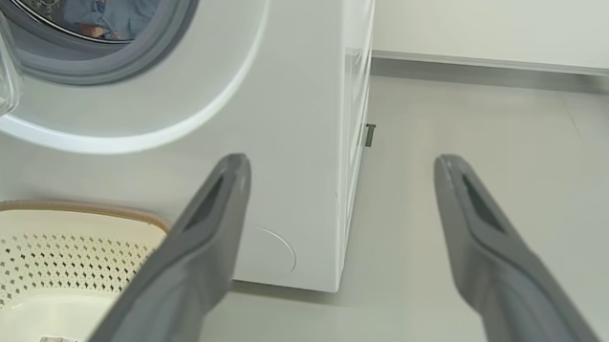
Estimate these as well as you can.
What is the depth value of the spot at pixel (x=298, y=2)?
about 395 millimeters
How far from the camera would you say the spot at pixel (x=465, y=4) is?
about 955 millimeters
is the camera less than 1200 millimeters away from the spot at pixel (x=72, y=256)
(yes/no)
yes
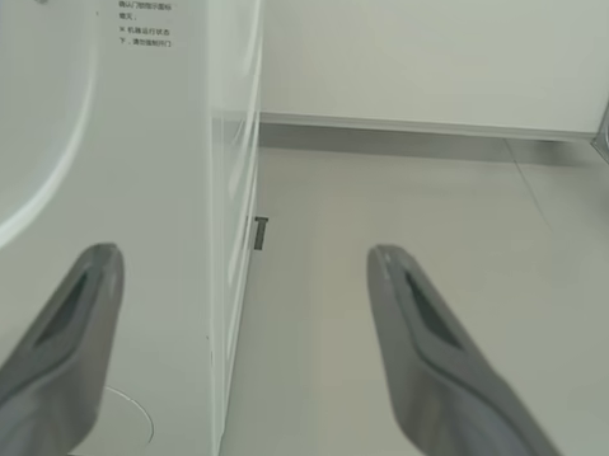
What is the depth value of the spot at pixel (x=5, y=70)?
about 364 millimeters
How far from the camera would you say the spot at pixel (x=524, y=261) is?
about 898 millimeters
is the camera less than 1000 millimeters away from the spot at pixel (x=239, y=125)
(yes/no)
yes
